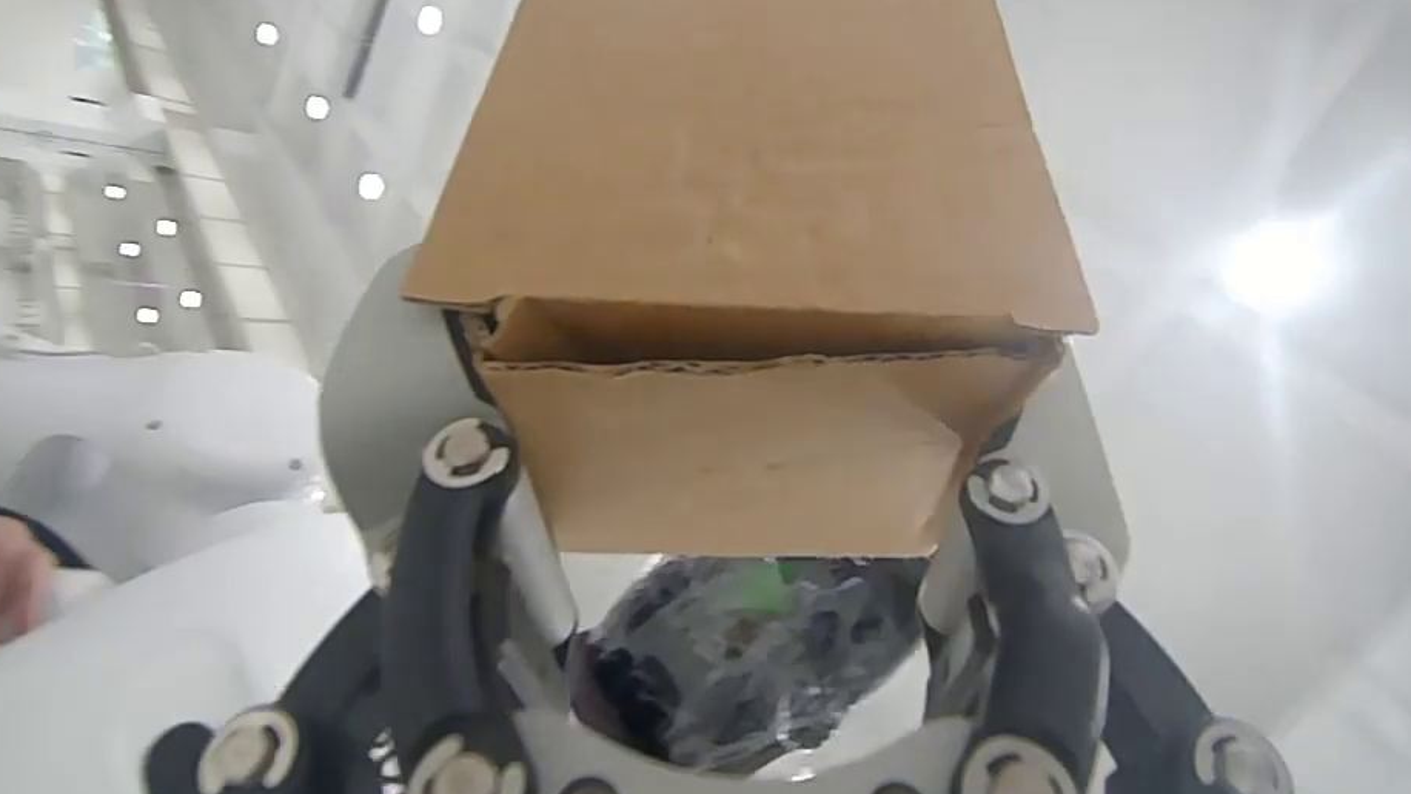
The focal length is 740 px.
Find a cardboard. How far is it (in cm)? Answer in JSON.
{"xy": [749, 222], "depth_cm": 9.2}
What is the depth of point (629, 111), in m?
0.104
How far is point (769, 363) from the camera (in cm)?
8.5
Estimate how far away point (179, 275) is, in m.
6.400
